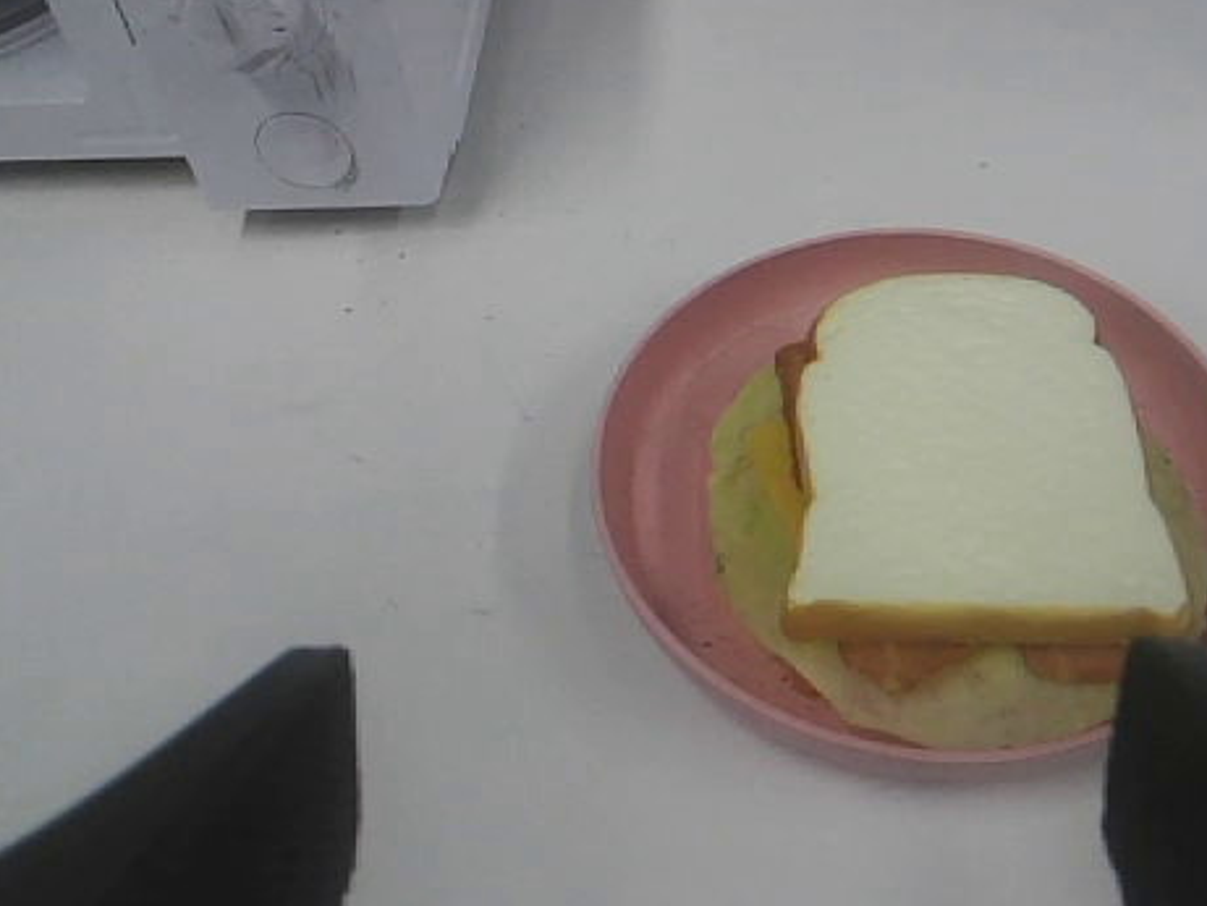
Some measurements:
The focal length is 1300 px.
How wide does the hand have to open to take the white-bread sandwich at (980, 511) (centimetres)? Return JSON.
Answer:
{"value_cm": 10.1}
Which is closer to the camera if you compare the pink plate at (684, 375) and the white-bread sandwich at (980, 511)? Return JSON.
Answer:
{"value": "white-bread sandwich"}
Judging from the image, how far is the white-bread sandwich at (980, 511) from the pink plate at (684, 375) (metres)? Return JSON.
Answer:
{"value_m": 0.132}
